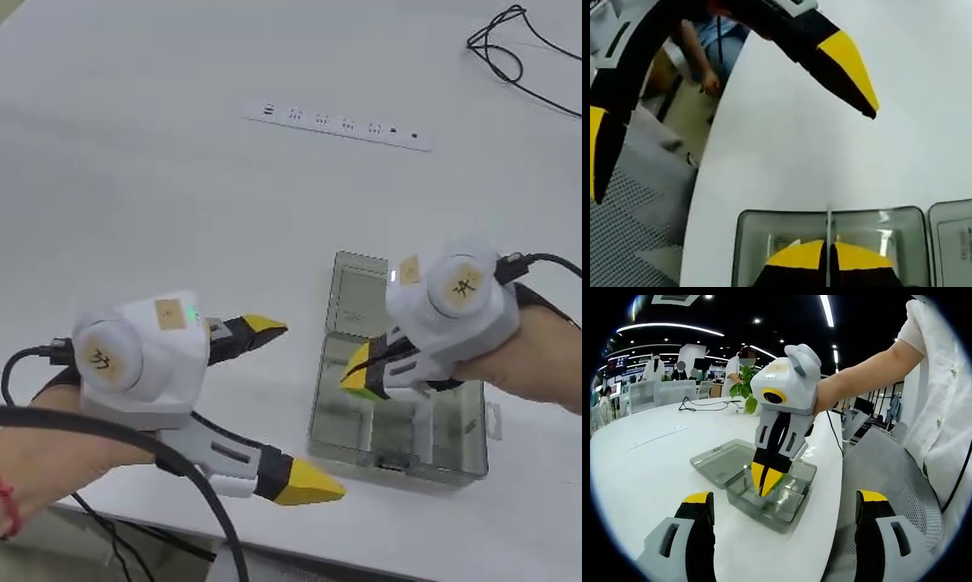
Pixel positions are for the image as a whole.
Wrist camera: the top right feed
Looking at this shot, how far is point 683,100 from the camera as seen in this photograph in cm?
162.0

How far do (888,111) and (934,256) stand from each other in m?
0.15

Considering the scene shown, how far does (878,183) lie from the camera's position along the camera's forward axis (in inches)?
6.88

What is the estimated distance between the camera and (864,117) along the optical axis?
21.5 centimetres

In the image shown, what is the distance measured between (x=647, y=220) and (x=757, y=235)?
12.4cm

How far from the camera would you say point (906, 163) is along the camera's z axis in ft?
0.58

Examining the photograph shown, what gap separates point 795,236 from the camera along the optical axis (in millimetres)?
168

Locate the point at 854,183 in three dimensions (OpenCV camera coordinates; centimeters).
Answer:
(5.9, 3.4, 18.1)

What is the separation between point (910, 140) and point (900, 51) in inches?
5.50

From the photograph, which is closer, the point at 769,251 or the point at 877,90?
the point at 769,251

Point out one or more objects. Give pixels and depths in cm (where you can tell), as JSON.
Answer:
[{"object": "thin clear divider", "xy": [828, 229]}, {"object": "box", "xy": [750, 238], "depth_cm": 14.5}]

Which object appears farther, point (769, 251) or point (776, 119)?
point (776, 119)

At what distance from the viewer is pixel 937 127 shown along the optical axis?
186 millimetres

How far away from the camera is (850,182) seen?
7.20 inches

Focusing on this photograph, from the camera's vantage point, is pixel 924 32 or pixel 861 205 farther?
pixel 924 32

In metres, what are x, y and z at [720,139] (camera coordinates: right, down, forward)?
(-0.067, -0.005, 0.248)

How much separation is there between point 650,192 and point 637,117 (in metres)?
0.08

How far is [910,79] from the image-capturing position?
22.6cm
